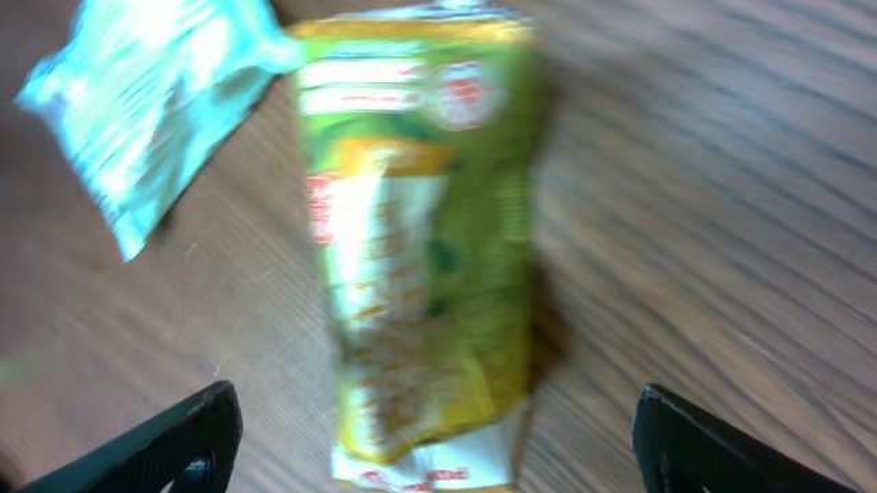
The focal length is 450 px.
Query: From the camera's viewpoint, would 'go right of the white packet at (147,89)' be a good hint for finding the green packet at (418,88)?
Result: yes
Query: From the camera's view, the white packet at (147,89) is on which side of the green packet at (418,88): left or right?
Result: left
Query: Flicking between left and right images of a stereo camera here, which would appear to jump less: the green packet at (418,88) or the white packet at (147,89)?
Result: the white packet
Query: Which wording, closer to or farther from, turns 'the white packet at (147,89) is ___ the lens than the green packet at (418,88)' into an incorrect statement?
Result: closer to
